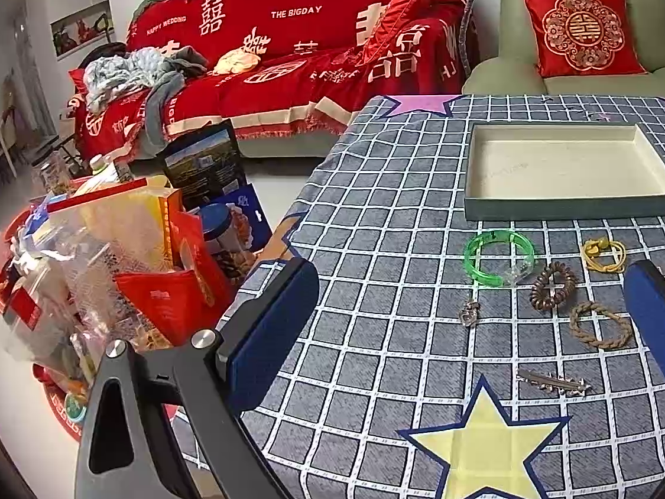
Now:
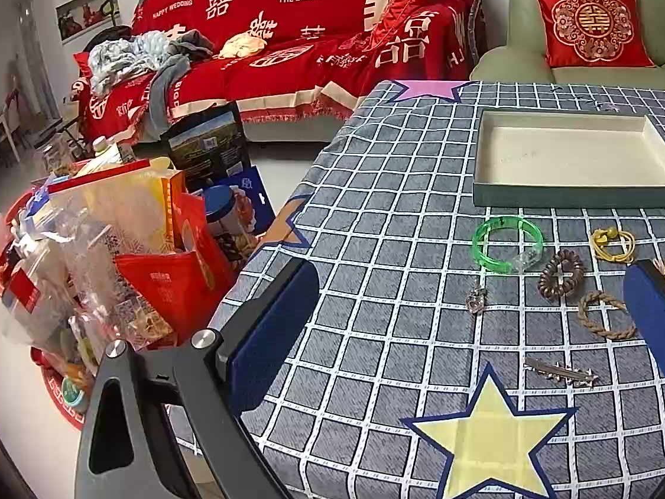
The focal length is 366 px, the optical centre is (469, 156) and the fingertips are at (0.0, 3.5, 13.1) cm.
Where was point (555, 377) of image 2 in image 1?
[548, 387]
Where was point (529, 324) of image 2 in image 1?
[521, 336]
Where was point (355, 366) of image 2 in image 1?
[352, 380]
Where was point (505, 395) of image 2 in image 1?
[499, 405]
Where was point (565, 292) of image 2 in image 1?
[556, 303]
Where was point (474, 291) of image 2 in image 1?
[467, 305]
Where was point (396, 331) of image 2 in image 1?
[391, 345]
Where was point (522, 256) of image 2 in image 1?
[514, 269]
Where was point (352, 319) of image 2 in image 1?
[347, 335]
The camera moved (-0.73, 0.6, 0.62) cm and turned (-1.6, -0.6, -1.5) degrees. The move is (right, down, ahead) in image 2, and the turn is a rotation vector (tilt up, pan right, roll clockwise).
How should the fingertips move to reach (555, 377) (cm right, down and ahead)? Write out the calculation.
Same point in image 1: (548, 387)
Lens distortion: too large to triangulate
Estimated depth ~ 25.4 cm
Right of the camera ~ 7.1 cm
Down from the camera ~ 18.1 cm
Offset = (right, down, depth) - fingertips = (7.1, 18.1, 25.4) - (0.0, 3.5, 13.1) = (7.1, 14.6, 12.3) cm
Is that point where the fingertips would close? no
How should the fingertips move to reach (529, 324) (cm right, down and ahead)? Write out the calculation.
Same point in image 1: (521, 336)
Lens distortion: too large to triangulate
Estimated depth ~ 30.3 cm
Right of the camera ~ 5.4 cm
Down from the camera ~ 15.2 cm
Offset = (right, down, depth) - fingertips = (5.4, 15.2, 30.3) - (0.0, 3.5, 13.1) = (5.4, 11.7, 17.2) cm
Is that point where the fingertips would close? no
